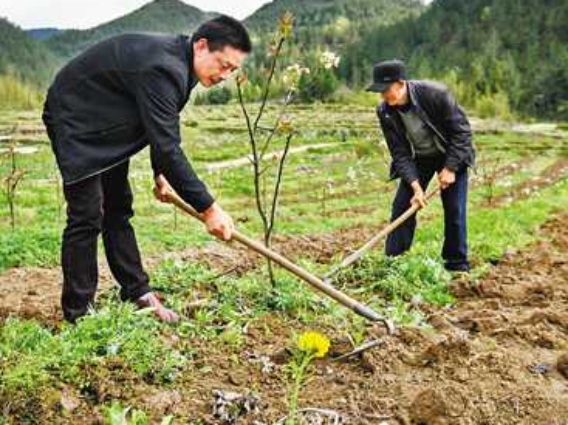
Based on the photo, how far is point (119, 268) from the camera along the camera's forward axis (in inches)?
147

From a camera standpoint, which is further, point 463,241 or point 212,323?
point 463,241

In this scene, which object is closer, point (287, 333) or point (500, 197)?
point (287, 333)

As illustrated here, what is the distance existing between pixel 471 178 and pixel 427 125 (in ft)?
51.9

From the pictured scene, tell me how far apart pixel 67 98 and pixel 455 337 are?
2.78 m

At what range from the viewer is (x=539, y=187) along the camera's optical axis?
16.2 metres

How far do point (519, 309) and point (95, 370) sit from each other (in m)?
3.24

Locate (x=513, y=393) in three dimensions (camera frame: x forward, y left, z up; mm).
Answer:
(2814, -1149, -903)

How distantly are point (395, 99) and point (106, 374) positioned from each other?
12.5 feet

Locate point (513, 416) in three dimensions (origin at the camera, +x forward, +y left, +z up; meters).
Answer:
(2.64, -1.08, -0.95)

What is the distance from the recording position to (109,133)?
10.7 ft

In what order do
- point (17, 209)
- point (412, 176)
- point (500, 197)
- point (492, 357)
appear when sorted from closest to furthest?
point (492, 357) < point (412, 176) < point (17, 209) < point (500, 197)

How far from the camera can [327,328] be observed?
3681mm

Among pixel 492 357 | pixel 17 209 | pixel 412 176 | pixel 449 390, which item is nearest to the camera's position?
pixel 449 390

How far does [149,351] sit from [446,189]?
3.66 meters

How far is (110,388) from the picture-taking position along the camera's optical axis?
2607 millimetres

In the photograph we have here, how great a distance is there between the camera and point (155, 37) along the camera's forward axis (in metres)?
3.24

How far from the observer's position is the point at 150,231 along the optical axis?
328 inches

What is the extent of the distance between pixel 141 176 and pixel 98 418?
13.7m

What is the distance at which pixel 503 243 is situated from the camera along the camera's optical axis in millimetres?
7038

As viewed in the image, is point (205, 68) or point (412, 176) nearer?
point (205, 68)

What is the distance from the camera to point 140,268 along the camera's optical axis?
3.81m

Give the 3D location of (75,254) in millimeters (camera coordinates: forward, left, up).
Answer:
(3347, 1295, -254)
